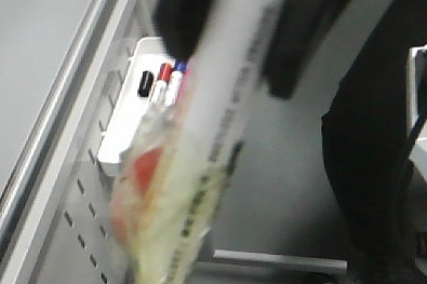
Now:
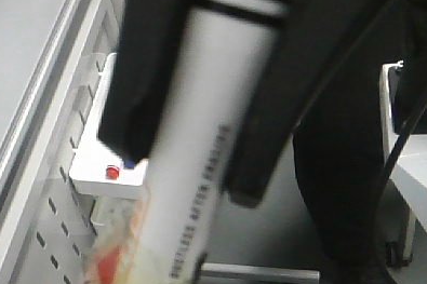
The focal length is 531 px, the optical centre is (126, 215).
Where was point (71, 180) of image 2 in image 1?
[99, 163]
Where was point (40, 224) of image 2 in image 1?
[68, 204]
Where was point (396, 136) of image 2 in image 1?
[418, 116]
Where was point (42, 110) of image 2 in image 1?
[71, 94]
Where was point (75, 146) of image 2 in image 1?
[103, 129]
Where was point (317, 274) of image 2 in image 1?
[344, 264]
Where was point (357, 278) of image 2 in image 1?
[385, 268]
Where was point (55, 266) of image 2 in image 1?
[82, 245]
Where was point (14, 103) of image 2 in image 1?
[44, 86]
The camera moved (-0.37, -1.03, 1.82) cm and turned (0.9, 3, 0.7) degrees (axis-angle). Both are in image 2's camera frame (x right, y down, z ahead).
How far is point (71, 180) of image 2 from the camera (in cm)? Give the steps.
Same point in image 1: (99, 163)
Lens distortion: small
Corrected for the turn = (99, 163) rotated by (-0.9, -3, -0.7) degrees = (70, 172)
Parallax in y = 172 - 180 = -8 px, too small to triangulate
Estimated depth ~ 56.1 cm
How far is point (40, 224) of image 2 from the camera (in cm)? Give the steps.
Same point in image 1: (68, 204)
Lens distortion: small
Corrected for the turn = (68, 204) rotated by (-0.9, -3, -0.7) degrees = (40, 213)
Parallax in y = 213 - 224 = -11 px
Pixels from centre = 213 - 215 = -2 px
Depth = (focal length * move down - pixels from centre * move ahead) / parallax = (531 * (-1.03) - (-2) * 1.82) / (-11) = (-546.93 - (-3.64)) / (-11) = -543.29 / (-11) = 49.4 cm
